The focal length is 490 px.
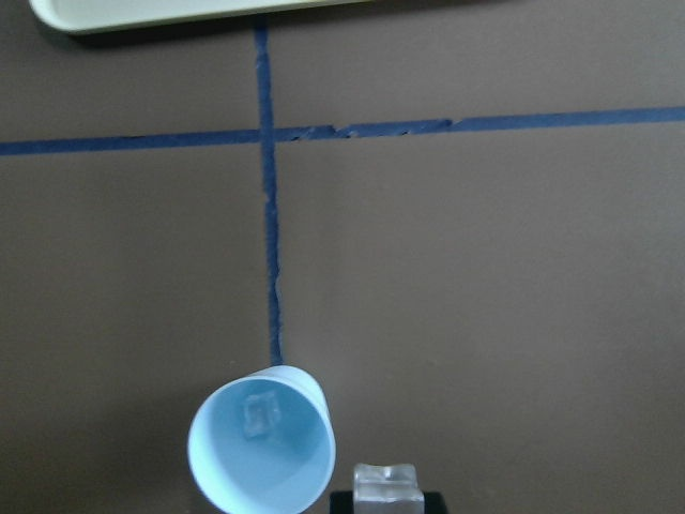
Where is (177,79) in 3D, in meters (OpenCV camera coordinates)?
(-0.118, -0.124, 0.351)

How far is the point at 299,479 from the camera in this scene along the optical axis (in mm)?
289

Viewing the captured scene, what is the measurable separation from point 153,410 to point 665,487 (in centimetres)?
35.5

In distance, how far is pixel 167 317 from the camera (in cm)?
34.7

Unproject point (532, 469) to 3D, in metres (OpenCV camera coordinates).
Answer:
(0.128, 0.146, 0.337)

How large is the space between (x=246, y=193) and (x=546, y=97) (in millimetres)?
218

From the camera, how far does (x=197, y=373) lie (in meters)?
0.346

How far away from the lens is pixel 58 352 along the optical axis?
34.9 centimetres

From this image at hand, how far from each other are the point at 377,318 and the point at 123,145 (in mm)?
217

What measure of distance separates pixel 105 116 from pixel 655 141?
1.260 ft

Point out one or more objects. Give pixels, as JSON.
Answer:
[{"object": "clear ice cube", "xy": [385, 483]}]

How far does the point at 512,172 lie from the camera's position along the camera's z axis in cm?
34.1

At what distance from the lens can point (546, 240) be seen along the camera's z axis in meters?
0.339

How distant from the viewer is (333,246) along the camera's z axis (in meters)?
0.344

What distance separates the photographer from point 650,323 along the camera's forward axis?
0.336 meters
